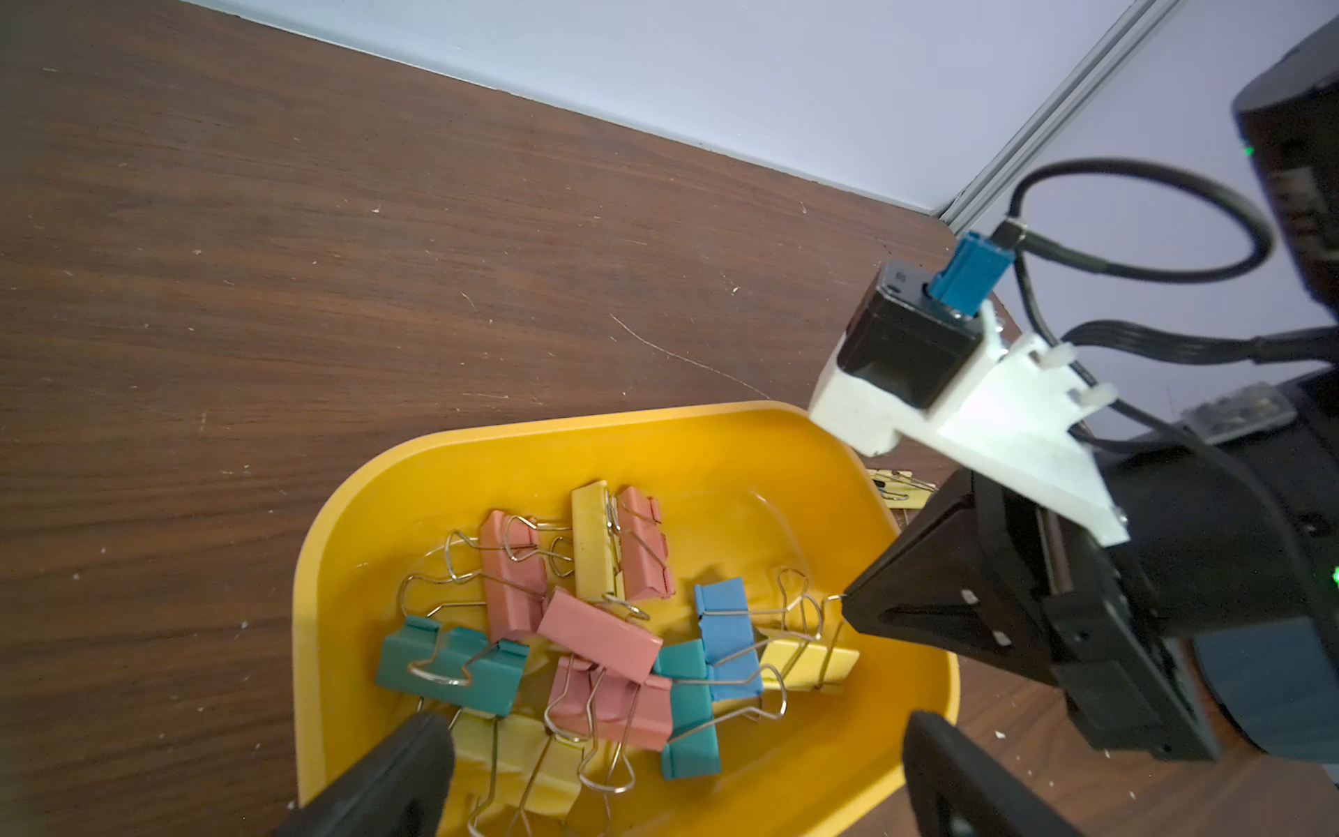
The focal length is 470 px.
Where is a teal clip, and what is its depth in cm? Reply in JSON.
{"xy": [462, 669], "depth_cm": 18.0}
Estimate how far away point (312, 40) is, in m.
0.344
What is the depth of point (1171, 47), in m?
0.486
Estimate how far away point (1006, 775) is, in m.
0.073
